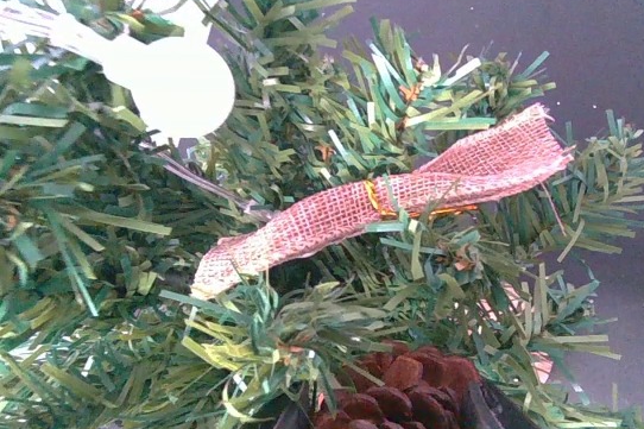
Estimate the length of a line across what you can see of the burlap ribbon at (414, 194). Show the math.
True size ~ 11.0 cm
Edge pixels: (194, 284), (553, 138)
Size in the image = sqrt((553 - 194)**2 + (284 - 138)**2) = 388 px
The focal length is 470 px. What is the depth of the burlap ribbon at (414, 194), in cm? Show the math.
Depth = focal length * true size / size in the image = 470 * 11.0 / 388 = 13.3 cm
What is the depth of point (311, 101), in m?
0.132
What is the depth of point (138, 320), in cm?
13.5
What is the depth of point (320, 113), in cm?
13.6
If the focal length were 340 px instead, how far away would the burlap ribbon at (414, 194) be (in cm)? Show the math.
Depth = focal length * true size / size in the image = 340 * 11.0 / 388 = 9.6 cm
